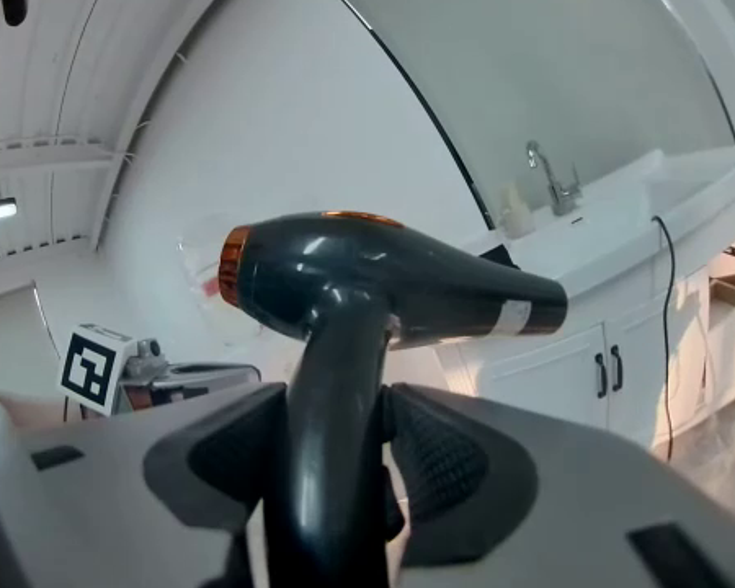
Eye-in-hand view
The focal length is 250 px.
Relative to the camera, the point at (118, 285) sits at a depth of 217.9 cm.
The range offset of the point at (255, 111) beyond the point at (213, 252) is 20.9 cm.
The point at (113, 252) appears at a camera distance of 202.0 cm.
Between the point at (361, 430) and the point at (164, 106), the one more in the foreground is the point at (361, 430).
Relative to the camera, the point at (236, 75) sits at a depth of 89.5 cm.
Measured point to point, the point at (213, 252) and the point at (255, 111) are 79.1 cm apart.
